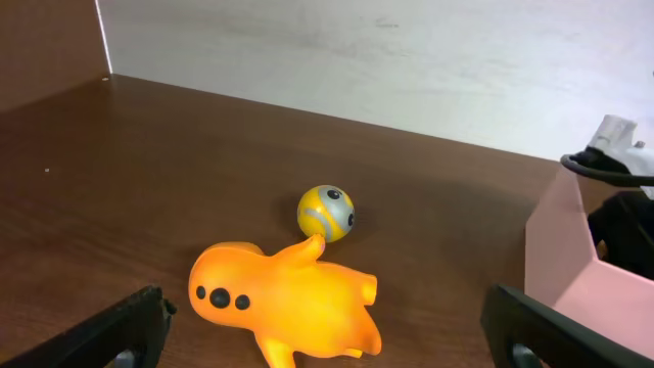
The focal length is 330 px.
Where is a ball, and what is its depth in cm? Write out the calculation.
Pixel: (325, 208)
Edges: (297, 213), (354, 213)
Apparent size = 354 - 297 = 57 px
Actual size ~ 5.4 cm
Depth = focal length * actual size / apparent size = 330 * 5.4 / 57 = 31.3 cm
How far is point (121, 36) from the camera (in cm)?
61.3
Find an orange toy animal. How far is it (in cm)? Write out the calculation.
Pixel: (289, 296)
Edges: (195, 310), (376, 295)
Apparent size = sqrt((376 - 195)**2 + (310 - 295)**2) = 182 px
Actual size ~ 12.4 cm
Depth = focal length * actual size / apparent size = 330 * 12.4 / 182 = 22.5 cm
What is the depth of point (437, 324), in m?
0.28
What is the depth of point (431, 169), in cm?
49.9
